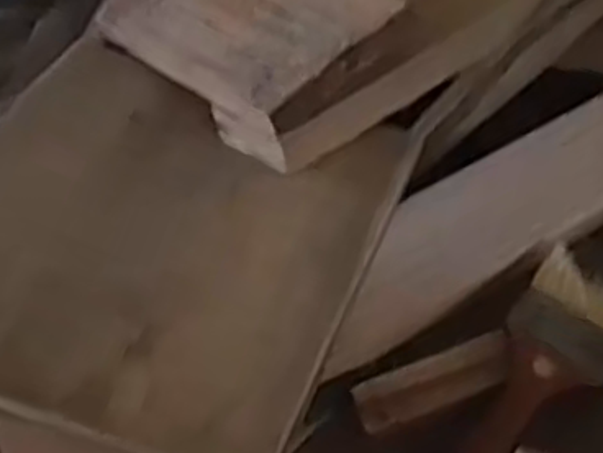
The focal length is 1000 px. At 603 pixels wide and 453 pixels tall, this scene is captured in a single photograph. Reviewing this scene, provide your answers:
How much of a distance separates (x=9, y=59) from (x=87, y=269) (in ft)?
0.821

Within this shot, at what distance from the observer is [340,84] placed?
0.585 metres

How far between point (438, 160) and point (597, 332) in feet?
0.562

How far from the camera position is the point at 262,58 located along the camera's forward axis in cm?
61.0

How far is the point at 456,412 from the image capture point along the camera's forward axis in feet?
1.871

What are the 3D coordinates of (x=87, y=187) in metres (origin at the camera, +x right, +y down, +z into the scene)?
(-0.130, -0.024, 0.634)

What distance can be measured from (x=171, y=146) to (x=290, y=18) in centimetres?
11.1

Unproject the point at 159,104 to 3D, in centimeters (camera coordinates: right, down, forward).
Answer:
(-9.1, -8.0, 66.5)

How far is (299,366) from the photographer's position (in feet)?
1.806

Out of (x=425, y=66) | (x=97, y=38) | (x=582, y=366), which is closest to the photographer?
(x=582, y=366)

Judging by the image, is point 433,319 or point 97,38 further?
point 97,38

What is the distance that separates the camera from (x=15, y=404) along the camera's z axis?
55.9 centimetres

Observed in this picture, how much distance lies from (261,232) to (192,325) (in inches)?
2.82

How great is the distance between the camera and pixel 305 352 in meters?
0.556

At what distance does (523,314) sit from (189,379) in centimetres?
19.9

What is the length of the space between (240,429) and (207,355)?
0.162 feet

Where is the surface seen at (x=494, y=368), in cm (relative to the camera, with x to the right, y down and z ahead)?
(11.3, 8.3, 57.8)

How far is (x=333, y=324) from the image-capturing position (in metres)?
0.565

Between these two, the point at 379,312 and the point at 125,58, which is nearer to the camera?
the point at 379,312

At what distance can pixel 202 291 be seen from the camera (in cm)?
58.7

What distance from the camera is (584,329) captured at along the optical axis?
1.907 feet

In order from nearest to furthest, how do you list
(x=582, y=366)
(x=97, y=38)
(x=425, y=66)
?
(x=582, y=366), (x=425, y=66), (x=97, y=38)
